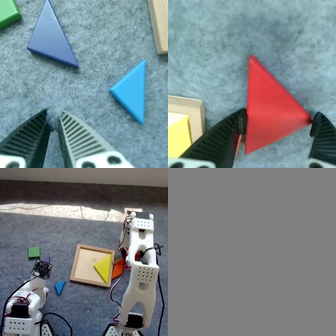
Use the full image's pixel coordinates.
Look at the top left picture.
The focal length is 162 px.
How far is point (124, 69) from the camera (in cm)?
12.8
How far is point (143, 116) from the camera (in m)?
0.12
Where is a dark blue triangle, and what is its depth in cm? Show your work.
Position in the image: (51, 37)
Opposite edges: (28, 49), (64, 33)
Apparent span = √((64 − 28)² + (49 − 33)²) = 39 px
Physical span ≈ 3.2 cm
Distance from the camera = focal length × physical span ÷ apparent span = 162 × 3.2 ÷ 39 = 13.3 cm
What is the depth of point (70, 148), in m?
0.09
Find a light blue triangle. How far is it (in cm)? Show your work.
Position in the image: (132, 92)
Opposite edges: (109, 91), (144, 92)
Apparent span = √((144 − 109)² + (92 − 91)²) = 35 px
Physical span ≈ 2.4 cm
Distance from the camera = focal length × physical span ÷ apparent span = 162 × 2.4 ÷ 35 = 11.1 cm
